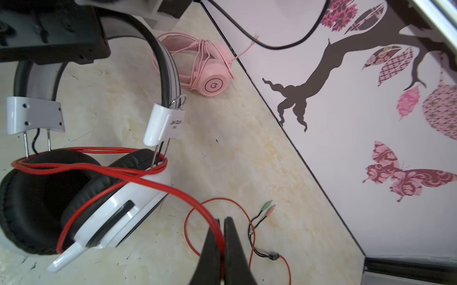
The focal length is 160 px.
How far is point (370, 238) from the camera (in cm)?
56.3
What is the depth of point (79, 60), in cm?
12.8
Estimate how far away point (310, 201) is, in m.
0.526
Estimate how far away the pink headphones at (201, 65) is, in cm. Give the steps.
Actual size ≈ 14.6 cm
Endpoints: (198, 92), (205, 40)
Size in pixels = sqrt((205 - 198)^2 + (92 - 40)^2) = 52 px
Distance = focal length * actual size / size in pixels = 160 * 14.6 / 52 = 44.9 cm
